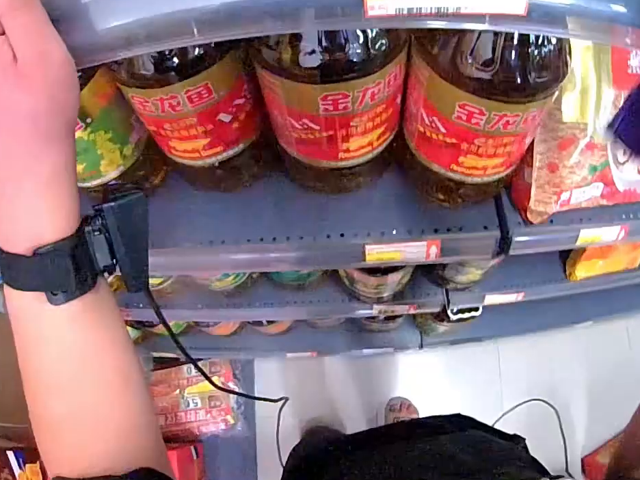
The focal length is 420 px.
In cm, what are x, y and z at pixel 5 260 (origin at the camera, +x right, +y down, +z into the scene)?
(-18.1, 1.4, 19.1)

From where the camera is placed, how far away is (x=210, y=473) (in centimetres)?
126.0

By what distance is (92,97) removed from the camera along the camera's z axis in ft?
1.291

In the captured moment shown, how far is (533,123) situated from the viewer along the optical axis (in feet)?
1.116

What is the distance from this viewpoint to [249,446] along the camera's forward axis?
4.316 ft

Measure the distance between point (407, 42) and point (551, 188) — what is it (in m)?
0.265

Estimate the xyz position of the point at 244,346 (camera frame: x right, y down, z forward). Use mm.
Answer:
(-246, 350, 1326)

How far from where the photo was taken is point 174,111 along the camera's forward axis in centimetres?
37.8

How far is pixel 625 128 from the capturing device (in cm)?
19.1

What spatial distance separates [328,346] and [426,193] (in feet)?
2.796

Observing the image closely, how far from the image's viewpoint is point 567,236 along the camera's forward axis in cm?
51.3

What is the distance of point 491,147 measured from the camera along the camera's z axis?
0.374 m

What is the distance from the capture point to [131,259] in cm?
25.6

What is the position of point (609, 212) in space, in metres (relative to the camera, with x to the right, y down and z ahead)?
(0.411, -0.035, 0.492)
